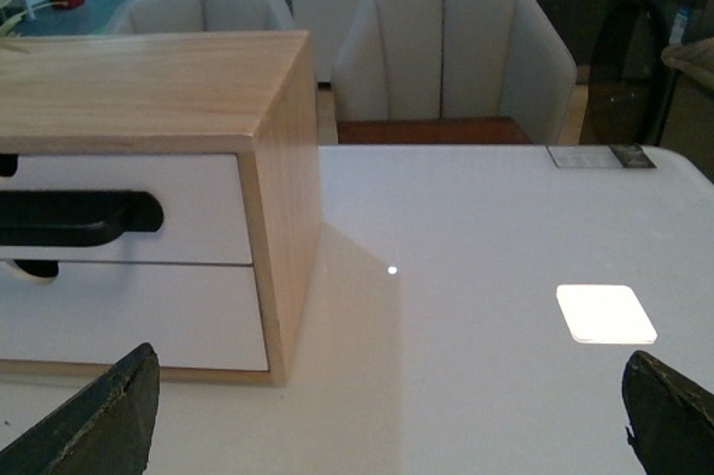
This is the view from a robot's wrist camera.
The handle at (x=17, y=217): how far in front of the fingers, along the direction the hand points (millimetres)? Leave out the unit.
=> 230
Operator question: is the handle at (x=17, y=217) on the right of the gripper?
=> Nope
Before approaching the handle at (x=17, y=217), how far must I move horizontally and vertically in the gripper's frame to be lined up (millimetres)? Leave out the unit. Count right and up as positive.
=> [-211, -91]
